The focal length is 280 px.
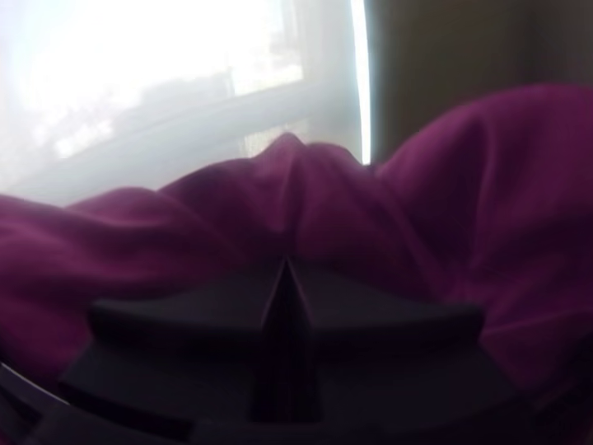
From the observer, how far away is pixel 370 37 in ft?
1.325

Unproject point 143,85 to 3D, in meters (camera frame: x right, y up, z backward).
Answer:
(-0.197, 0.171, -0.294)

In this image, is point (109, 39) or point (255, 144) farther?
point (255, 144)

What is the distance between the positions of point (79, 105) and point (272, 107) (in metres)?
0.283

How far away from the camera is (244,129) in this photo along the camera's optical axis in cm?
39.8

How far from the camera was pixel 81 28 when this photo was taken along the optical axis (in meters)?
0.208

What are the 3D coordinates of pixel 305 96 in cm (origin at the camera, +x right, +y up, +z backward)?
(1.5, 19.8, -41.5)

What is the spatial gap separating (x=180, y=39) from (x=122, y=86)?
0.098 meters

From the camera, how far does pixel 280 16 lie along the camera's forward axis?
1.066 feet

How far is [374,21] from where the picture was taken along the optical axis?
15.24 inches

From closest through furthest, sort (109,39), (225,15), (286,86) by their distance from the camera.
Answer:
(109,39)
(225,15)
(286,86)

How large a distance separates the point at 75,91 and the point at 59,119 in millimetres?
43

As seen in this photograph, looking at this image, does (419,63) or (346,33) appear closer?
(346,33)

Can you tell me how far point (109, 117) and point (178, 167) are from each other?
0.414 feet

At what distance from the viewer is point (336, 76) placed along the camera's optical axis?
420mm

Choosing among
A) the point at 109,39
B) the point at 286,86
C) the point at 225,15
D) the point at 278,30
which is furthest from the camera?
the point at 286,86

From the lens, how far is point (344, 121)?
0.479 m

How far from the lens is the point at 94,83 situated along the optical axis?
10.13 inches

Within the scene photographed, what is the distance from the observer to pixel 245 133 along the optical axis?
1.322ft

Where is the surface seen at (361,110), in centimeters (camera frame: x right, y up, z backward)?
(12.2, 20.2, -48.1)

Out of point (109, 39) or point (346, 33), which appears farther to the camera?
point (346, 33)

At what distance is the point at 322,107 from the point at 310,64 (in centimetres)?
7.7

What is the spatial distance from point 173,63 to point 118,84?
79mm
